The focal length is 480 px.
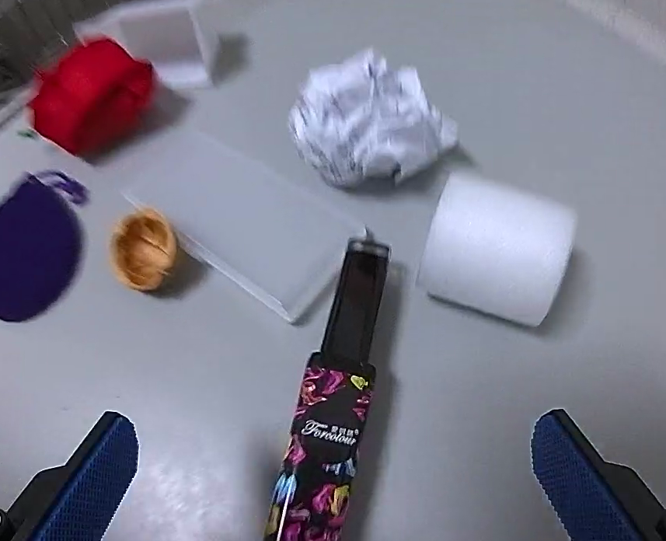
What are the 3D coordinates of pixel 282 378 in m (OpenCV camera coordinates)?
(-0.018, 0.038, 0.168)

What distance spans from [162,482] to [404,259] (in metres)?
0.125

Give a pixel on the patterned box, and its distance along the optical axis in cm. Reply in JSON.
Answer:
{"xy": [316, 475], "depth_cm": 13.0}

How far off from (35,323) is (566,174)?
25.4 cm

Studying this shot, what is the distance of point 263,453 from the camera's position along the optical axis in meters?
0.155

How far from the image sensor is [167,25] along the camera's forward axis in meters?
0.228

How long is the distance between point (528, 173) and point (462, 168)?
0.103ft

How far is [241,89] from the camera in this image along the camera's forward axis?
0.808 feet

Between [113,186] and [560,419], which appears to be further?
[113,186]

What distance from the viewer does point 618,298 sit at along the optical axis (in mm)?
169

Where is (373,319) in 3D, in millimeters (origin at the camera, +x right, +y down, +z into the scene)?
(13, 16, 157)

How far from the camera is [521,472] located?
14.3cm

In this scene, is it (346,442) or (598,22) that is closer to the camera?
(346,442)

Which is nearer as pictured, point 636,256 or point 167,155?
point 636,256

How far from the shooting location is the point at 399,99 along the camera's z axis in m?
0.176

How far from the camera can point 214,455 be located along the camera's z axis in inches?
6.14

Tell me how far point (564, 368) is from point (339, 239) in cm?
10.1

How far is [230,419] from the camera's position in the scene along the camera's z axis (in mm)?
162
